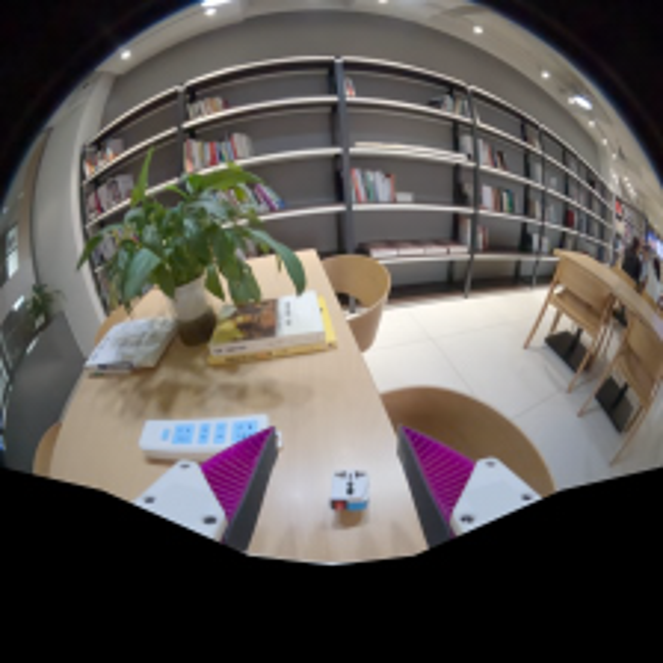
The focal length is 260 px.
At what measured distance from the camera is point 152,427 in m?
0.28

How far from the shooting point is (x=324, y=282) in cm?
70.5

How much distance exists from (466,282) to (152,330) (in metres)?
2.29

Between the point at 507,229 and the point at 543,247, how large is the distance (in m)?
0.55

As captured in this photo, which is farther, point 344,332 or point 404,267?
point 404,267

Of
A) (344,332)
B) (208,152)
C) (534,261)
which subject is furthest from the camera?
(534,261)

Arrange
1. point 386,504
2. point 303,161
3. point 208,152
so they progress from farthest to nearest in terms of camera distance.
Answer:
point 303,161
point 208,152
point 386,504

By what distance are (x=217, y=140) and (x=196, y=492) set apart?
2.11 m

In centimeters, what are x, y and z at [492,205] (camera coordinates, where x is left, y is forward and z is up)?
(-147.8, 182.8, 115.1)

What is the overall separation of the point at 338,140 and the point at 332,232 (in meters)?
0.75

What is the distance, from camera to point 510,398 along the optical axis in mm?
1144

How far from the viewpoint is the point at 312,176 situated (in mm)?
1678

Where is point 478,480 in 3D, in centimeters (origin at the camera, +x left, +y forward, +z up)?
(-6.1, 8.1, -6.3)

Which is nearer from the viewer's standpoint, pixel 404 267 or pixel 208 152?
pixel 208 152

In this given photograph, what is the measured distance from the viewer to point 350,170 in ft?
4.92

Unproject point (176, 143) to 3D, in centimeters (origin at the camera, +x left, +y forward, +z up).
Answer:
(120.3, 128.3, 144.2)

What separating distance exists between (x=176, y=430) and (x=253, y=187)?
65.35 inches

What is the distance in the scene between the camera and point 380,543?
0.18m

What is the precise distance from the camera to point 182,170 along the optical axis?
3.948 ft

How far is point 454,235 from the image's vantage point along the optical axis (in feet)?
6.96

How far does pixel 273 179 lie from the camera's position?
5.354ft

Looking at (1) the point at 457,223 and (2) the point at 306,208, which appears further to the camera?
(1) the point at 457,223

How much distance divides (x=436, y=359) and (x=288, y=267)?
4.608 feet
